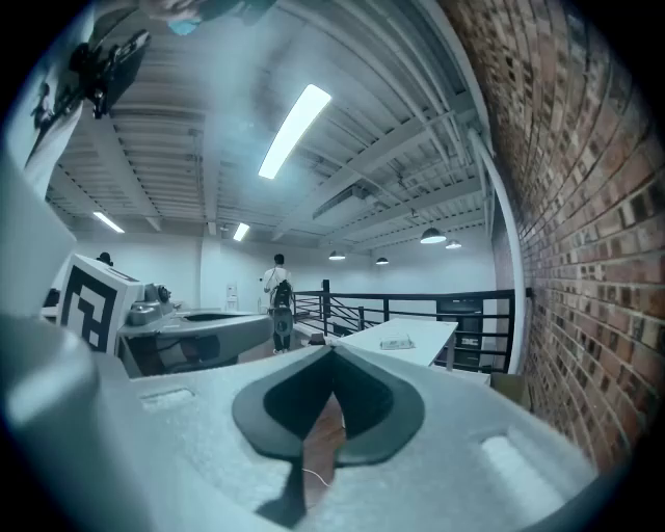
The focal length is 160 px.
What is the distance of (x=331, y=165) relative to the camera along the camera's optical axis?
7.502 feet

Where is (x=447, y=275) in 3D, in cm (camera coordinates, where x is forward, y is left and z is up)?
(540.5, -443.5, -37.5)

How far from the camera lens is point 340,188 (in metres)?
2.468

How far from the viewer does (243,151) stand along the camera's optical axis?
5.778 feet

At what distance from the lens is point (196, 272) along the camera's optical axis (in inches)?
142.23

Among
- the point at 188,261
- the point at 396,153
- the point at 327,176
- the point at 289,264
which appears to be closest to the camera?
the point at 396,153

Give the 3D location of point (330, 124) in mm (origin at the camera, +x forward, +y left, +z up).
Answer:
(1540, 43, 1746)

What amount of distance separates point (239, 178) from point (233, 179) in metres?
0.128

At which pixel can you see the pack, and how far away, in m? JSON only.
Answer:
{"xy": [397, 344], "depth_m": 0.803}

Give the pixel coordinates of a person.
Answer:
(277,302)

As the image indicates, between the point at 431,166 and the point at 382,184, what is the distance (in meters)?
0.952

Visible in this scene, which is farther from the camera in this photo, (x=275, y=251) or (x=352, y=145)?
(x=275, y=251)

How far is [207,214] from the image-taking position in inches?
105.07

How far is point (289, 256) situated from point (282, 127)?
4449 mm

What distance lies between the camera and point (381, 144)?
171.4 cm

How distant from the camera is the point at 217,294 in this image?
3.796 metres

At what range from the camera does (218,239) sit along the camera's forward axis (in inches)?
154.43

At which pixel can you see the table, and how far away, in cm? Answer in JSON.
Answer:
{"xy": [422, 336], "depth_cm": 93.5}

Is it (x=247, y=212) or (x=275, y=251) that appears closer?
(x=247, y=212)

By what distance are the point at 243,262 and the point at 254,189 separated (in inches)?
96.07
